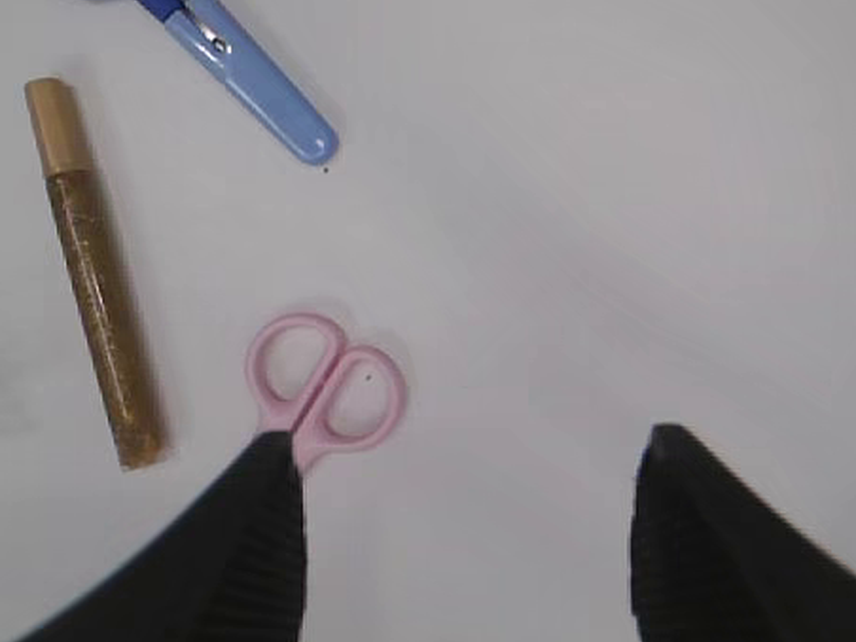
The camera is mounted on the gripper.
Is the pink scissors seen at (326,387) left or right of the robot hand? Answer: Left
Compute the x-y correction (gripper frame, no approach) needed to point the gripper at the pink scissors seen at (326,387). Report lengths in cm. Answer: 4.2 cm to the left; 9.0 cm down
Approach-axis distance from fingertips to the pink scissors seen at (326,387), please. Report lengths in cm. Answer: Roughly 16.0 cm
